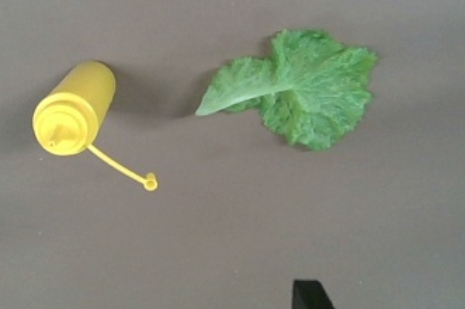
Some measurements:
Q: How much should the hand move in the plane at right angles to the fingers to point right at the leaf? Measure in centimetres. Number only. Positive means left and up.
A: (-13.7, 2.6)
Q: Tell me the along-axis distance from the gripper's tips to the leaf. Measure in centimetres. Number only.
A: 34.9
